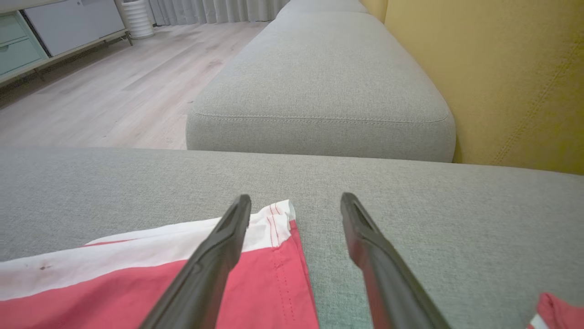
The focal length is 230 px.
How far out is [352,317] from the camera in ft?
0.44

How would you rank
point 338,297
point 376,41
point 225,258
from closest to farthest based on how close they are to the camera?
1. point 225,258
2. point 338,297
3. point 376,41

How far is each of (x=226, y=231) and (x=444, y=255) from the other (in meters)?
0.16

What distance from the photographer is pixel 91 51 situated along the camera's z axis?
2321 millimetres

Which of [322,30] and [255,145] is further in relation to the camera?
[322,30]

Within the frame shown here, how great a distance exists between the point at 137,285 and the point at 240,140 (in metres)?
0.34

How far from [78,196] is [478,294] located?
360 mm

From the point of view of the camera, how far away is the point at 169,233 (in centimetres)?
16.9

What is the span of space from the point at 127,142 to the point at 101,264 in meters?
1.06

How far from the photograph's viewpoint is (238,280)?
0.471ft

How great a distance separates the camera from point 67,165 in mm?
278

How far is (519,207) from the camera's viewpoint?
20.2cm

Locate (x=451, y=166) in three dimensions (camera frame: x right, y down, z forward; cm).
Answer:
(18.7, -1.9, 26.2)

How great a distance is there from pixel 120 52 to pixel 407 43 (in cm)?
269.8

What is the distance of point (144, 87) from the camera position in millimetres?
1449

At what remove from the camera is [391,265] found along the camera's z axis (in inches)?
2.73

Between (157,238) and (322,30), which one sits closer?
(157,238)

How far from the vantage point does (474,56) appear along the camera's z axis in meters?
0.41

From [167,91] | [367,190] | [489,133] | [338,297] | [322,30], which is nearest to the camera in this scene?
[338,297]

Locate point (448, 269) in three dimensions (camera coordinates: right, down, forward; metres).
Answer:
(0.110, 0.061, 0.156)

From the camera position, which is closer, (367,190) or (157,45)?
(367,190)

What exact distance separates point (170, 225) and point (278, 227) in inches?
3.51

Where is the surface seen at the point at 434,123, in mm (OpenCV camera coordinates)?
(258, -109, 404)
